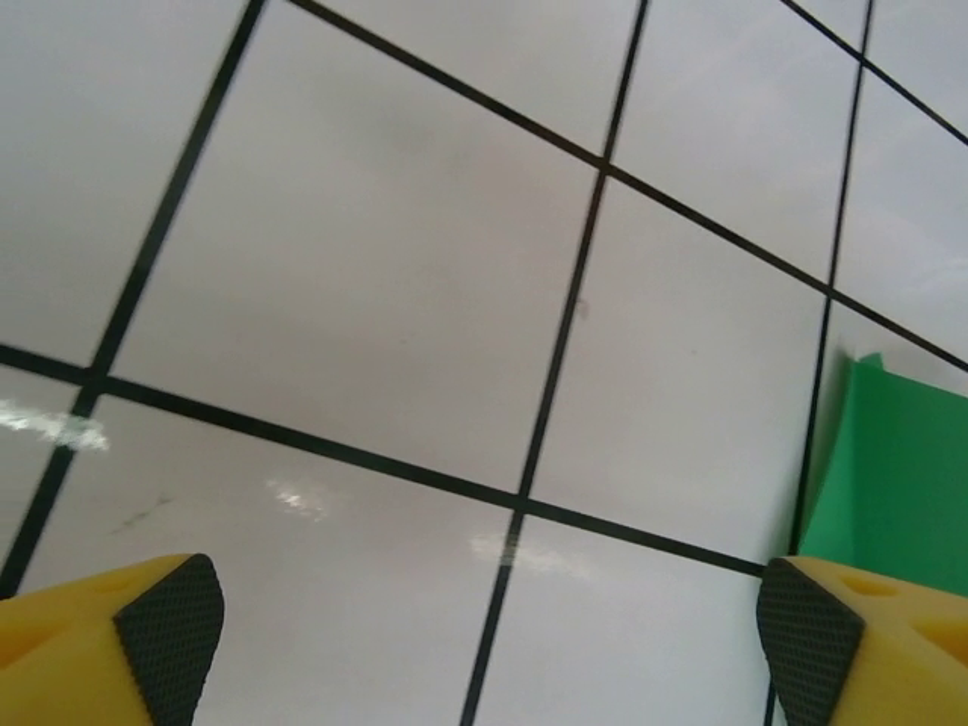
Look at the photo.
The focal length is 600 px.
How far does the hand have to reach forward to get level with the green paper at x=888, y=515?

8.8cm

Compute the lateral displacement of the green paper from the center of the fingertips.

13.5cm right

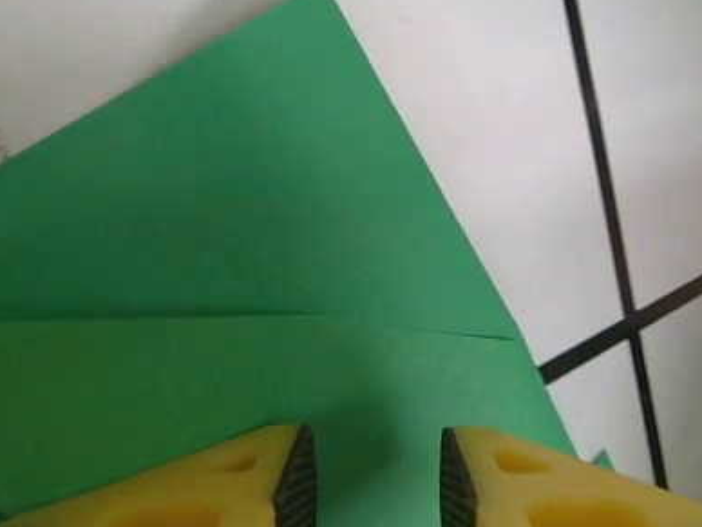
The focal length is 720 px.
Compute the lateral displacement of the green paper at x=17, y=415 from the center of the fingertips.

3.7cm left

